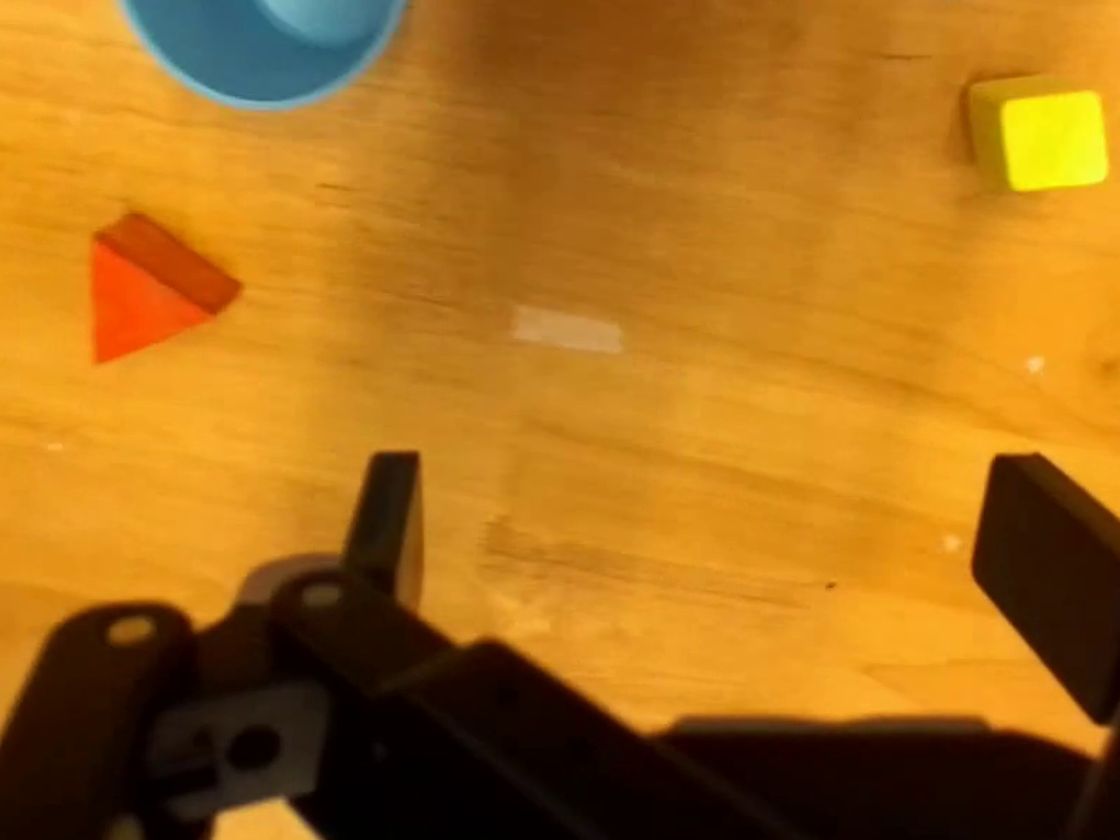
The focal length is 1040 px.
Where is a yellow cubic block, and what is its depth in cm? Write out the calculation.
Position in the image: (1032, 114)
Endpoints: (1032, 76), (1044, 189)
Size in the image = √((1044 - 1032)² + (189 - 76)²) = 114 px
Physical size ≈ 3.8 cm
Distance from the camera = focal length × physical size / size in the image = 1040 × 3.8 / 114 = 34.7 cm
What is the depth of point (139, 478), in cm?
42.5
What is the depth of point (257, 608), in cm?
11.8
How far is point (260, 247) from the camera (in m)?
0.389
